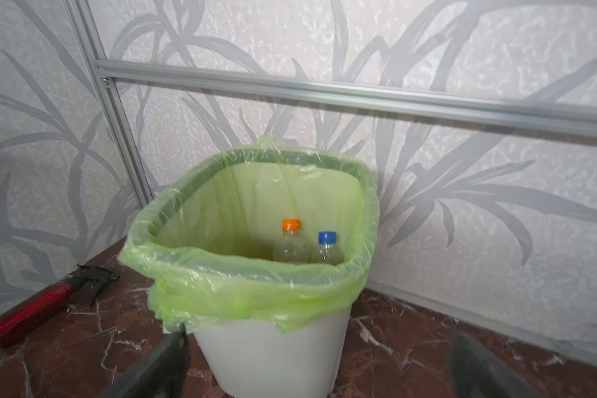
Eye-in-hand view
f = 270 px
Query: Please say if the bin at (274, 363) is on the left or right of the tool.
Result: Left.
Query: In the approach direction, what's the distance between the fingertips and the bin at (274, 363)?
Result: About 0.135 metres.
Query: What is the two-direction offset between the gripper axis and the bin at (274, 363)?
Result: Left: 0.045 metres, down: 0.223 metres.
